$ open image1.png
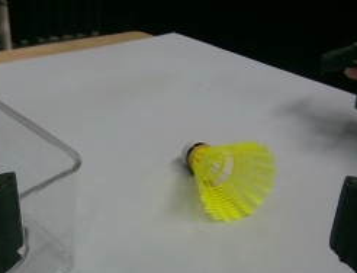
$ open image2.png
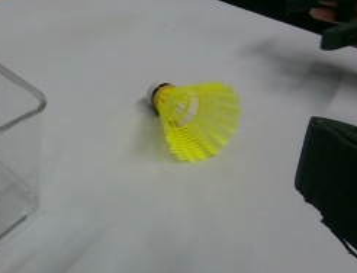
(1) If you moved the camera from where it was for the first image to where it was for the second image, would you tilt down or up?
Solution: Down.
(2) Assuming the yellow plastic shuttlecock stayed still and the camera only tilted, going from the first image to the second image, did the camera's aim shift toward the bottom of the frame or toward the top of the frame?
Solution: Toward the bottom of the frame.
